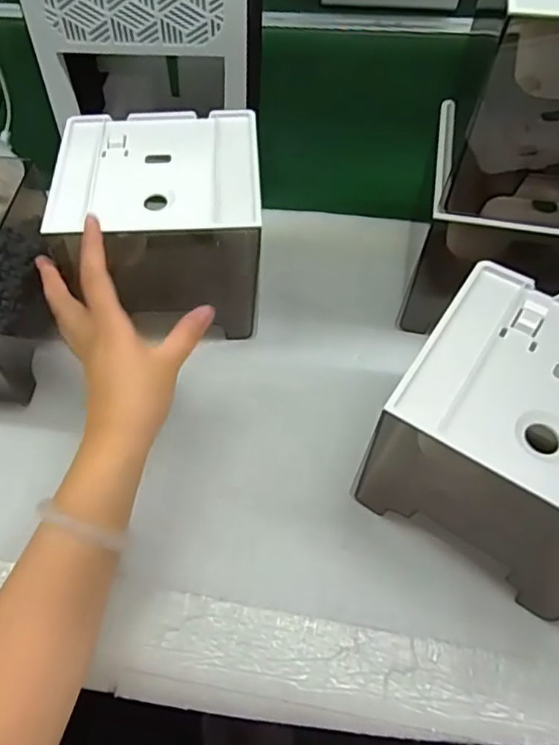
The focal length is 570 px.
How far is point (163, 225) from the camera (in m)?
0.426
